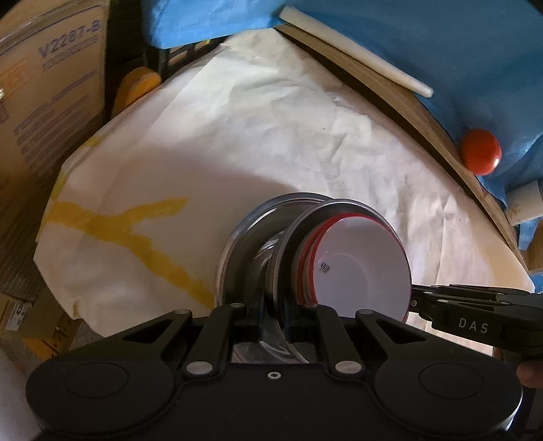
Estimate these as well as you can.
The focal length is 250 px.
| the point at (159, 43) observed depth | 6.1 in |
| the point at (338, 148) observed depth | 11.3 in |
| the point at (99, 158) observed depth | 6.1 in |
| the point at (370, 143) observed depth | 12.3 in |
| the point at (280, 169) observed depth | 9.8 in |
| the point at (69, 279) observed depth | 5.4 in |
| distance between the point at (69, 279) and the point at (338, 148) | 12.0 in |
